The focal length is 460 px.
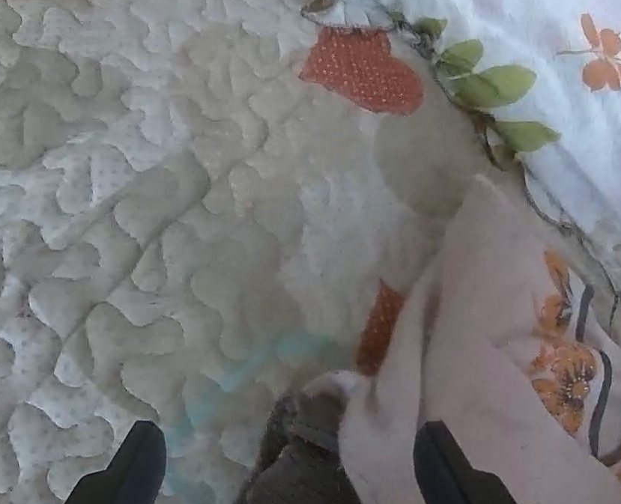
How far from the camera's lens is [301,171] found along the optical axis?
0.752 ft

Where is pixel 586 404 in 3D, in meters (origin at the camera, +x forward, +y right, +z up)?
(0.267, 0.195, -0.100)

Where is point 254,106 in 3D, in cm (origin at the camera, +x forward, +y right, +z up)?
(22.6, -2.8, 7.4)

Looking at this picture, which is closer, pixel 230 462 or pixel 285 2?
pixel 230 462

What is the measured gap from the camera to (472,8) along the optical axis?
0.294 m

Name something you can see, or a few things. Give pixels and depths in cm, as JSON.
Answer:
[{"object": "heart-patterned quilt", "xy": [34, 165], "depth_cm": 15.3}]

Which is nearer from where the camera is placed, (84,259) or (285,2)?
(84,259)

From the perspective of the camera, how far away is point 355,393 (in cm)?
17.5

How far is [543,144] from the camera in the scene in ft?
1.042

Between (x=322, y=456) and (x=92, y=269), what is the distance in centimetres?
11.0

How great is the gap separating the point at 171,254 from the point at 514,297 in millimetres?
208

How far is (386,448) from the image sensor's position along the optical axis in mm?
163

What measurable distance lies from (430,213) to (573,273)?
0.164 metres

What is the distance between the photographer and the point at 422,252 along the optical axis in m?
0.258

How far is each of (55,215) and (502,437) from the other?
0.236m

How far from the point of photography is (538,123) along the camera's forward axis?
31.0cm

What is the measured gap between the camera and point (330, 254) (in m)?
0.223
